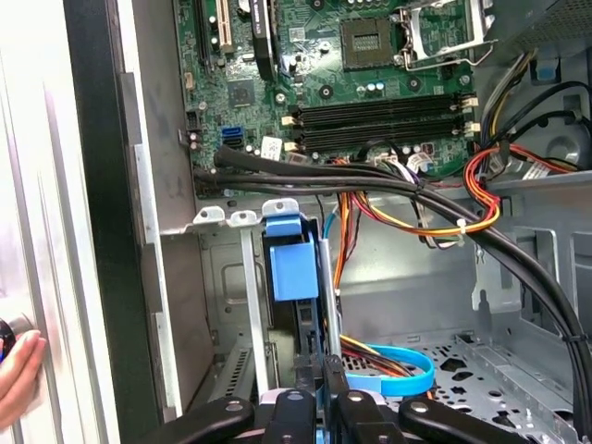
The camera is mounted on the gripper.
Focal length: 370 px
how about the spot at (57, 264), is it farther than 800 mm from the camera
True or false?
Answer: false
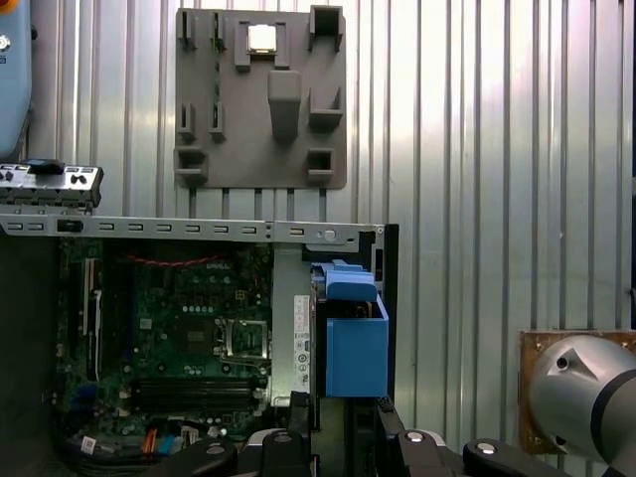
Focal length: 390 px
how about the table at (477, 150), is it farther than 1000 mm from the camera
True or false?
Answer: false
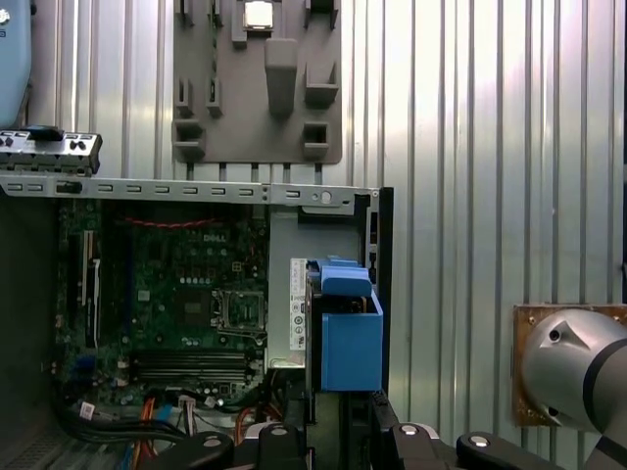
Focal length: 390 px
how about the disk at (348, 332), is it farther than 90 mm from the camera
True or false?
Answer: true
